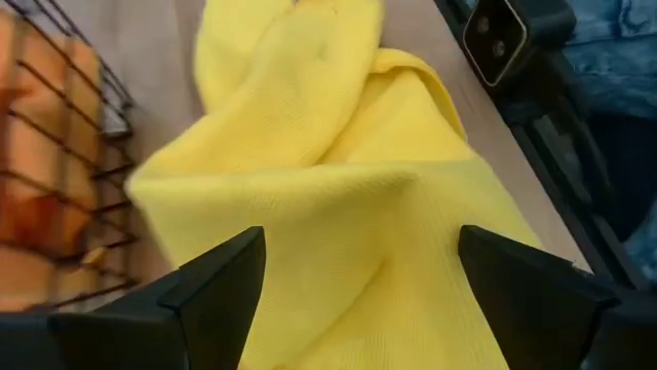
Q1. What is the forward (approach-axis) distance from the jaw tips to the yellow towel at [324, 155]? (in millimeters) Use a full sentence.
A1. The axial distance from the jaws to the yellow towel at [324, 155] is 82mm.

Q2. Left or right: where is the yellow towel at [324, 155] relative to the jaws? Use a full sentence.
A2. Relative to the end effector, the yellow towel at [324, 155] falls on the left.

